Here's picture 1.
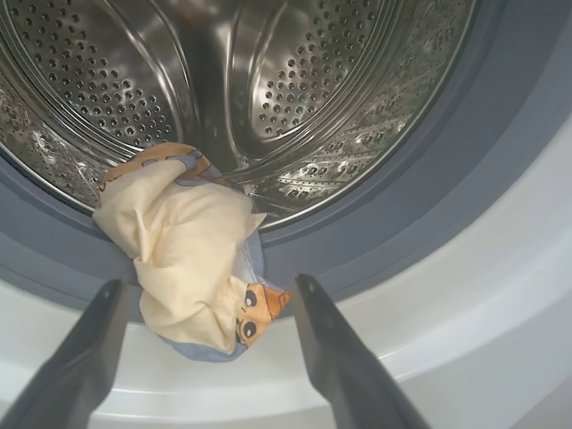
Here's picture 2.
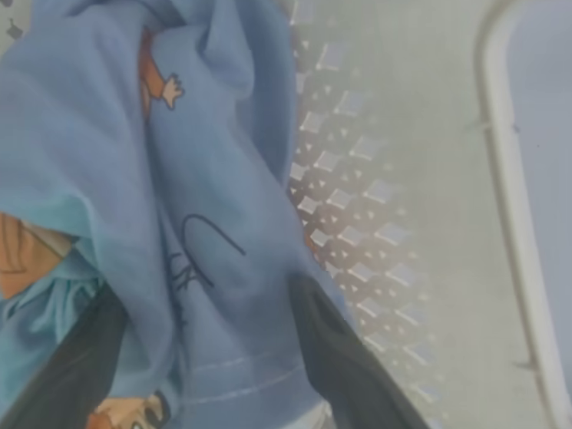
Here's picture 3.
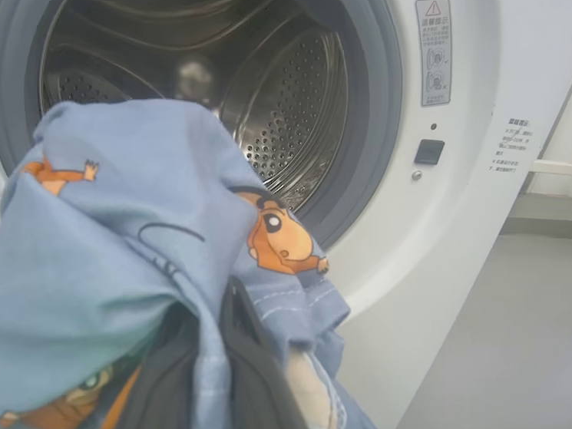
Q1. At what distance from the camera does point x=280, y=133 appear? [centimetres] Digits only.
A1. 38.3

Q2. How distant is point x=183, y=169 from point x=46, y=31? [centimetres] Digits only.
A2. 26.1

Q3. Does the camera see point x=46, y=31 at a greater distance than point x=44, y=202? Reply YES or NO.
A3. YES

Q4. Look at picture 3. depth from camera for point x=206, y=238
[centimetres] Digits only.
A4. 8.3

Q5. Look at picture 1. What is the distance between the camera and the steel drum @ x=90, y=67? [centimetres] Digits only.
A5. 46.3

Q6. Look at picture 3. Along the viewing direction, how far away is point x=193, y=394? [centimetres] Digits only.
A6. 6.9

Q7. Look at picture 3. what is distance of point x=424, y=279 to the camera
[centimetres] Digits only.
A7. 41.3

